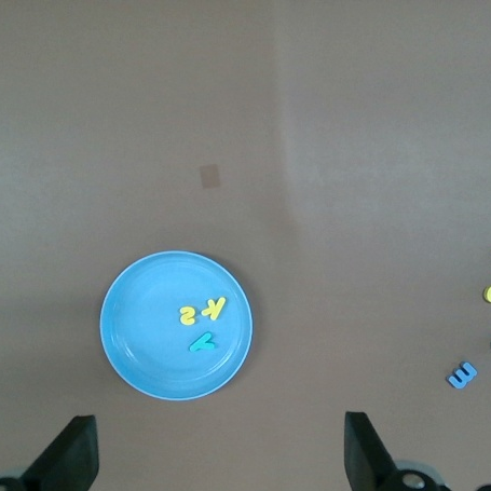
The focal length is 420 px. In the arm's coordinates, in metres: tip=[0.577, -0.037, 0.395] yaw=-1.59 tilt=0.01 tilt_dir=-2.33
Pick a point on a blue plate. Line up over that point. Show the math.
Blue plate: at (177, 353)
Going straight down, the gripper lands at: (239, 283)
Error right in the image ≈ -0.086 m
Error up in the image ≈ -0.096 m
Image right, in the arm's axes = (cos(yaw), sin(yaw)) = (cos(-1.59), sin(-1.59)) = (-0.019, -1.000)
Image up, in the arm's axes = (-sin(yaw), cos(yaw)) = (1.000, -0.019)
Move = error right * image right + error up * image up = -0.086 * (-0.019, -1.000) + (-0.096) * (1.000, -0.019) = (-0.094, 0.088) m
Goal = tip + move = (0.577, -0.037) + (-0.094, 0.088) = (0.483, 0.051) m
Length of the move = sqrt((-0.094)^2 + 0.088^2) = 0.129 m
Lined up to begin with (within 0.02 m)? 0.129 >= 0.02, so no
